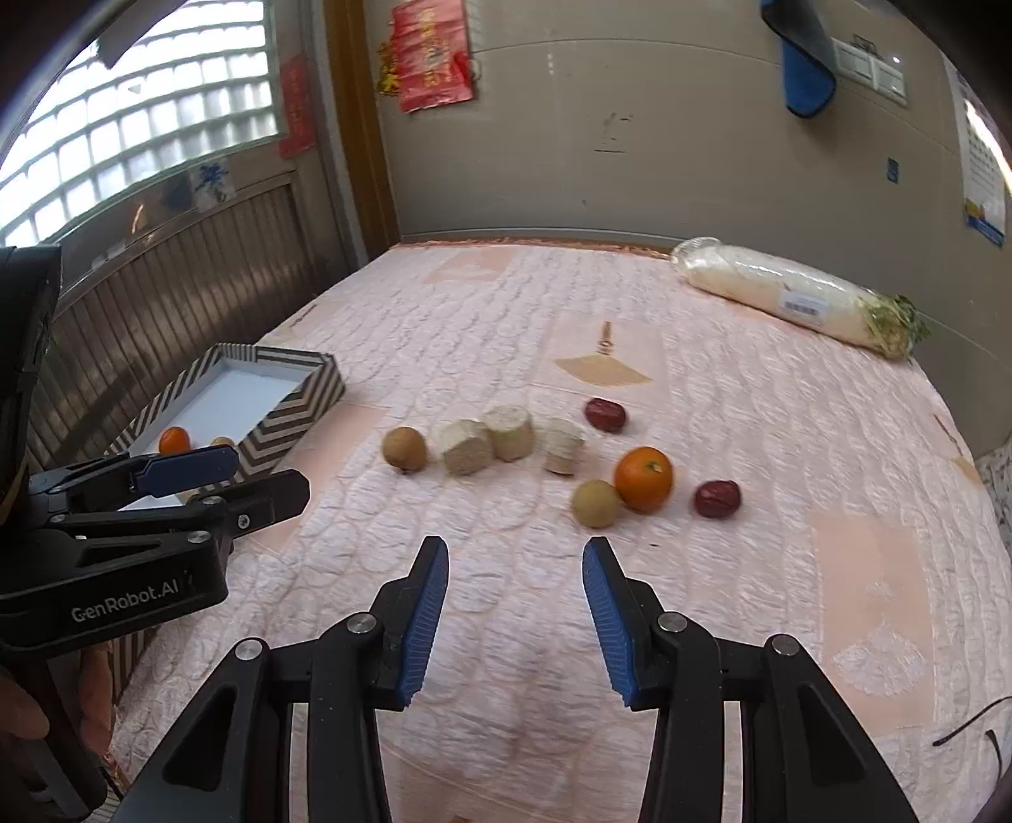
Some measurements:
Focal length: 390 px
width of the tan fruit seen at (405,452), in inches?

Looks like 1.1 in.

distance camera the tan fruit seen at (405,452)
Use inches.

Roughly 8.8 in from the viewpoint.

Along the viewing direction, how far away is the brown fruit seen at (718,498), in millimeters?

I'd say 183 mm.

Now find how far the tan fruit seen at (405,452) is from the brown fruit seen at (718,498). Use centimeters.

About 17.7 cm.

